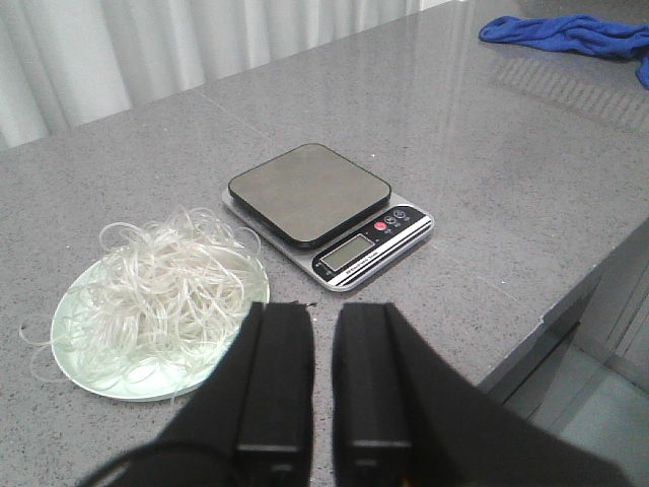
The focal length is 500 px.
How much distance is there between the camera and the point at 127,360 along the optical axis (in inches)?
15.32

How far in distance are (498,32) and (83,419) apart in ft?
2.996

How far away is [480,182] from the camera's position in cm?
59.8

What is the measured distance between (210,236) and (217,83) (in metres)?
0.479

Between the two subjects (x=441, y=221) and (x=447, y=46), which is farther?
(x=447, y=46)

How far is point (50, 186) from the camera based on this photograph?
61.4 centimetres

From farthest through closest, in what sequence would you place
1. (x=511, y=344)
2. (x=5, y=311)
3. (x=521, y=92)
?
1. (x=521, y=92)
2. (x=5, y=311)
3. (x=511, y=344)

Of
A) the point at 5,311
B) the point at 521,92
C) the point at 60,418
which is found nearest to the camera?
the point at 60,418

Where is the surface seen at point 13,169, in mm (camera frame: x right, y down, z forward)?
(-401, -66, 644)

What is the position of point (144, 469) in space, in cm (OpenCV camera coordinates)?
(-2.2, 3.1, 6.2)

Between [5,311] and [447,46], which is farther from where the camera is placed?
[447,46]

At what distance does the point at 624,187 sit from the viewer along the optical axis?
58.4 centimetres

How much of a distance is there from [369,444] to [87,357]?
381mm

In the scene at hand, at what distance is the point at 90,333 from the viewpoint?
40.2cm

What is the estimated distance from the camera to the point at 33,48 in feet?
2.235

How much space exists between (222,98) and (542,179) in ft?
1.585

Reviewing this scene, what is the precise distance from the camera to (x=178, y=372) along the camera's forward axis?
38.7 centimetres

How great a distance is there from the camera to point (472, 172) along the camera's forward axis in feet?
2.012

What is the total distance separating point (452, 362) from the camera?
1.332 feet

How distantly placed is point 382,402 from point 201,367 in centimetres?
33.6

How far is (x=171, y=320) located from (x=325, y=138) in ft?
1.223

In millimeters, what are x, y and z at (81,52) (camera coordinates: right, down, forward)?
(-337, -233, 694)

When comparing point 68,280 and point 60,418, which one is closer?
point 60,418
